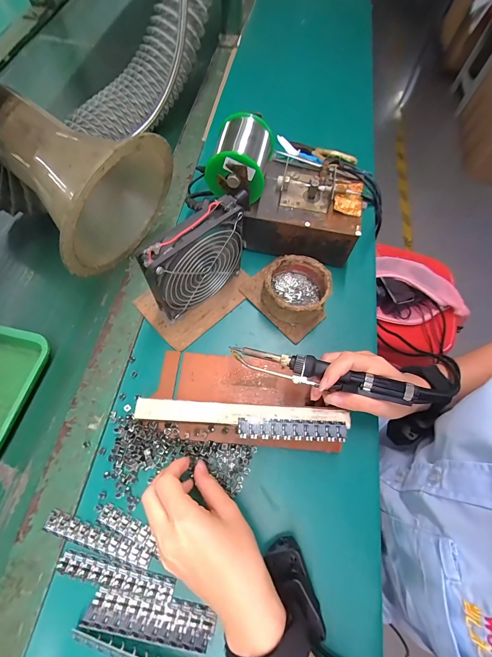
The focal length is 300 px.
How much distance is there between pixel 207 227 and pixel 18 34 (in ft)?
2.583

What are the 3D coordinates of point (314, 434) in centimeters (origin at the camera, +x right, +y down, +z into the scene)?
(6.9, 10.7, 29.7)

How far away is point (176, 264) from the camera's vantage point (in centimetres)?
29.4

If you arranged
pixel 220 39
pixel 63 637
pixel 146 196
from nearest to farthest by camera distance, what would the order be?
pixel 63 637 < pixel 146 196 < pixel 220 39

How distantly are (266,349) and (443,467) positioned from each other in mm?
211

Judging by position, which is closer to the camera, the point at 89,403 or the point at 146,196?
the point at 89,403

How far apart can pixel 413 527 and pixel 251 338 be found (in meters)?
0.243

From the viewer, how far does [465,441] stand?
0.798 feet

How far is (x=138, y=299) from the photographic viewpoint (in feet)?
1.292

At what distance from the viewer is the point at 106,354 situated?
36.2cm

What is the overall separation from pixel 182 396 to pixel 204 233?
0.598 ft

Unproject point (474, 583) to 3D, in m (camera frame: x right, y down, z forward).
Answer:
(0.149, 0.166, 0.193)

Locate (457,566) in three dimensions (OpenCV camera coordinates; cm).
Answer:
(14.6, 16.4, 20.4)

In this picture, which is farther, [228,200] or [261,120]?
[261,120]

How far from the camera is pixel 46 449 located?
32.5 centimetres

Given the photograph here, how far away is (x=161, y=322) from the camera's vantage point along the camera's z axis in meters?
0.381

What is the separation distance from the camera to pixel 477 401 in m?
0.264

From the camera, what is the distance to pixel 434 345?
2.243 ft

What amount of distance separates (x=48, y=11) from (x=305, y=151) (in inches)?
27.55

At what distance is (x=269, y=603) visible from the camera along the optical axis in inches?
8.34

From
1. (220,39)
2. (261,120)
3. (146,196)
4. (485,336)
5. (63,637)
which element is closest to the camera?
(63,637)

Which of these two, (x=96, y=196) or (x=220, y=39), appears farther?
(x=220, y=39)

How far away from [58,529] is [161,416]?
0.471ft
